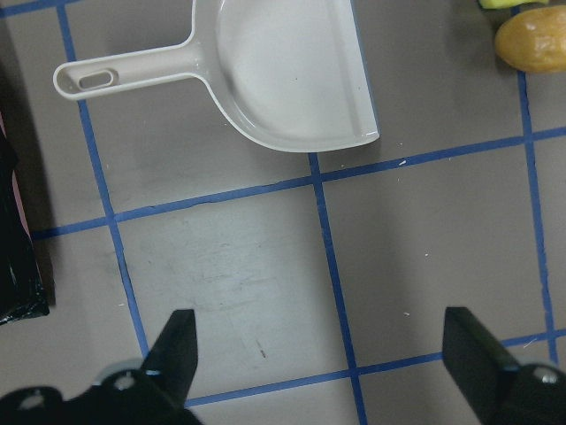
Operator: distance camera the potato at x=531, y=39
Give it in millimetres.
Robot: About 393 millimetres
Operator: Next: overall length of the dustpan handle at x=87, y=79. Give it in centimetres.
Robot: About 12.9 centimetres
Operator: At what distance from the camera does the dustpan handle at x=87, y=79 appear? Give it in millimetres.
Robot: About 383 millimetres
